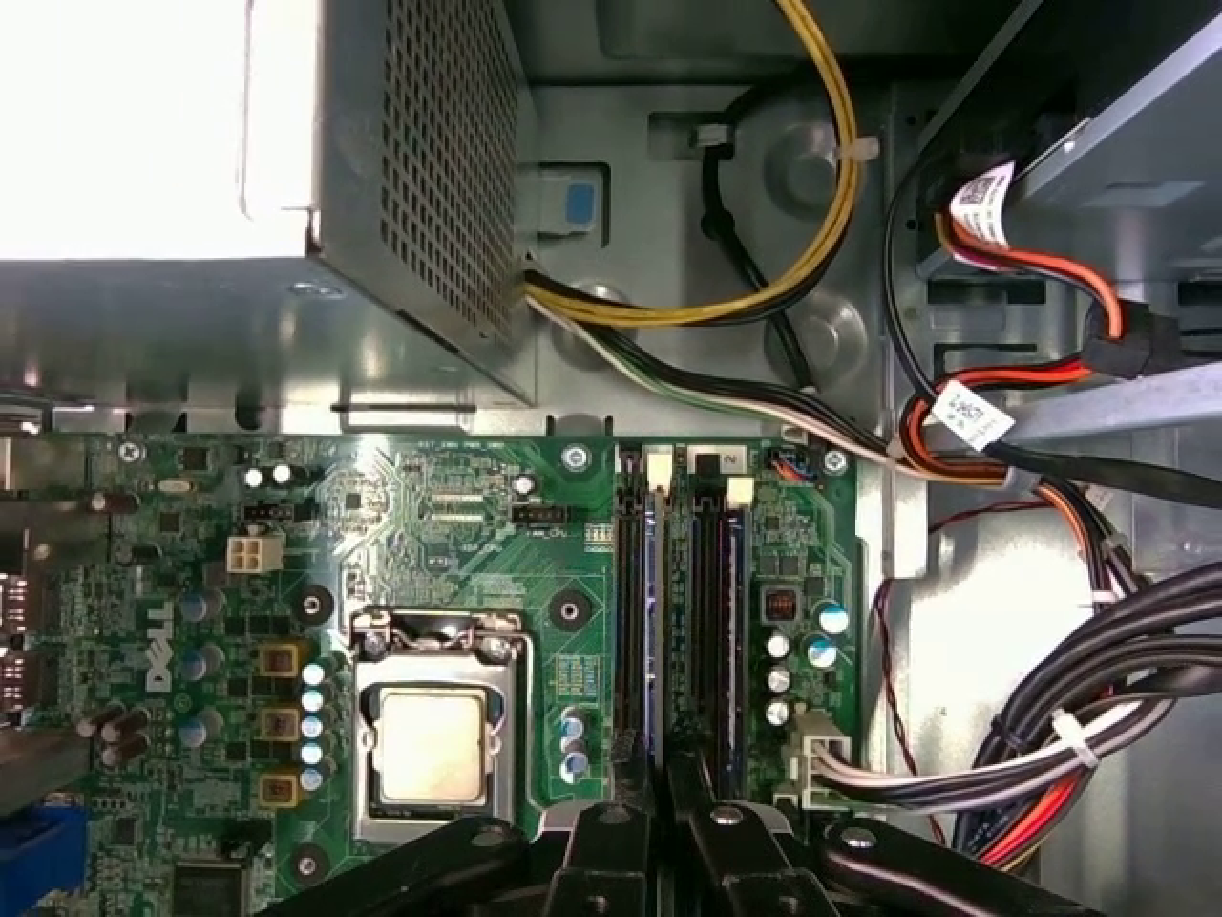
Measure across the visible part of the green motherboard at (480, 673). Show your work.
Physical size ≈ 23.5 cm
Edge pixels: (42, 676), (856, 671)
Apparent size = √((856 − 42)² + (676 − 671)²) = 814 px
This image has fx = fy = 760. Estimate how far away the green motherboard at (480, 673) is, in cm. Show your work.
Depth = focal length × physical size ÷ apparent size = 760 × 23.5 ÷ 814 = 21.9 cm
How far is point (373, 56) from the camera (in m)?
0.09
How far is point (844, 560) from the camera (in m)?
0.21
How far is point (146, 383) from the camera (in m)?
0.18
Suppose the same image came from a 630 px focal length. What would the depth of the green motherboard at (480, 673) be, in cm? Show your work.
Depth = focal length × physical size ÷ apparent size = 630 × 23.5 ÷ 814 = 18.2 cm
